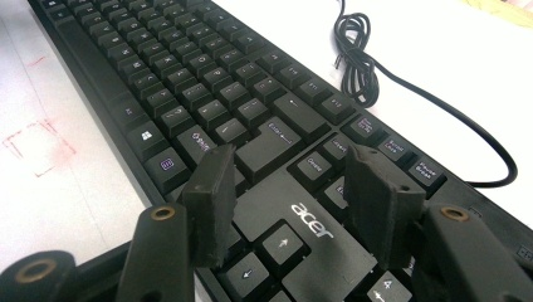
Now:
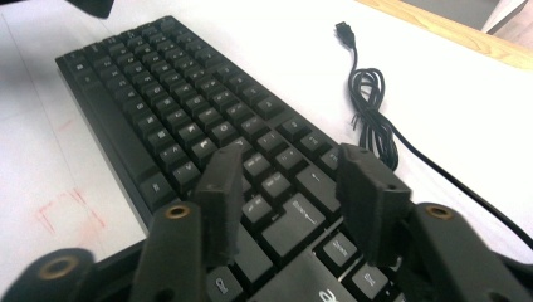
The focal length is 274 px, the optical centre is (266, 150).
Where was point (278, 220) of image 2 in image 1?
[252, 140]
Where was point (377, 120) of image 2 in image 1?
[361, 58]
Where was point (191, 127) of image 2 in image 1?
[168, 58]
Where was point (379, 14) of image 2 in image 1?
out of view
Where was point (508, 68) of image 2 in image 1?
[497, 20]
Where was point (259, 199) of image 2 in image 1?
[234, 122]
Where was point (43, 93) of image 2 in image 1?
[12, 31]
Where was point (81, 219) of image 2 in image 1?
[51, 146]
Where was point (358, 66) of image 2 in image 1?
[345, 11]
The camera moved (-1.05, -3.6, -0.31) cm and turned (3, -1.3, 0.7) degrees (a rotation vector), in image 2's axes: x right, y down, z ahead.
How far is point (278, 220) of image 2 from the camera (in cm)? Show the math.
Match in image 1: (252, 140)
Lens distortion: small
Corrected for the turn = (252, 140) rotated by (-3, 1.3, -0.7) degrees = (258, 154)
Parallax in y = 154 - 220 = -66 px
Pixels from centre = 154 - 150 = 4 px
Depth = (focal length * move down - pixels from centre * move ahead) / parallax = (274 * (-3.6) - 4 * (-0.31)) / (-66) = (-986.4 - (-1.24)) / (-66) = -985.16 / (-66) = 14.9 cm
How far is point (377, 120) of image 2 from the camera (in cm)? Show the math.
Match in image 1: (361, 58)
Lens distortion: small
Corrected for the turn = (361, 58) rotated by (-3, 1.3, -0.7) degrees = (365, 72)
Parallax in y = 72 - 120 = -48 px
Pixels from centre = 72 - 150 = -78 px
Depth = (focal length * move down - pixels from centre * move ahead) / parallax = (274 * (-3.6) - (-78) * (-0.31)) / (-48) = (-986.4 - 24.18) / (-48) = -1010.58 / (-48) = 21.1 cm
